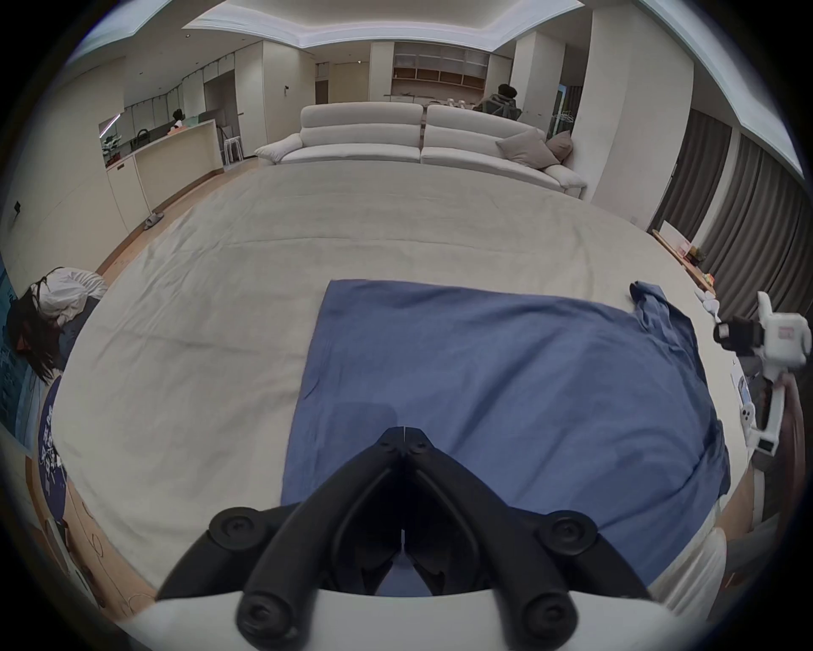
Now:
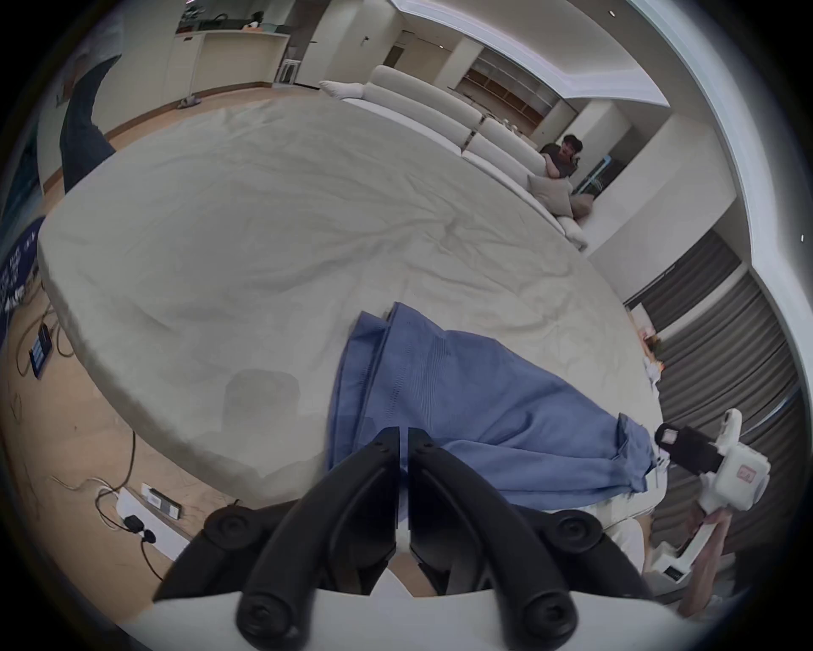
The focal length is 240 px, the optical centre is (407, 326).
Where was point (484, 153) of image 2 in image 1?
[443, 141]
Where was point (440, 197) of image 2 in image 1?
[358, 250]
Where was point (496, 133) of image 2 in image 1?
[446, 117]
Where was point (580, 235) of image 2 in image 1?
[575, 178]
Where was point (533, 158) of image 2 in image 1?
[492, 123]
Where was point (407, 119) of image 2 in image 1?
[353, 145]
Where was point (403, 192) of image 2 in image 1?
[301, 278]
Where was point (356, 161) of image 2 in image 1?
[249, 262]
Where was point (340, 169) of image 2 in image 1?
[228, 289]
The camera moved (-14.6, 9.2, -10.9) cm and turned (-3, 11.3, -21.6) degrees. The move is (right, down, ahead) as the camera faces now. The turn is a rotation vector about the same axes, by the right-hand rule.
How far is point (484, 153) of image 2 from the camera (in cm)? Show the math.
Match in image 1: (443, 141)
Lens distortion: too large to triangulate
Depth ≈ 180.4 cm
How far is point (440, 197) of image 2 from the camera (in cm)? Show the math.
Match in image 1: (358, 250)
Lens distortion: too large to triangulate
Depth ≈ 41.4 cm
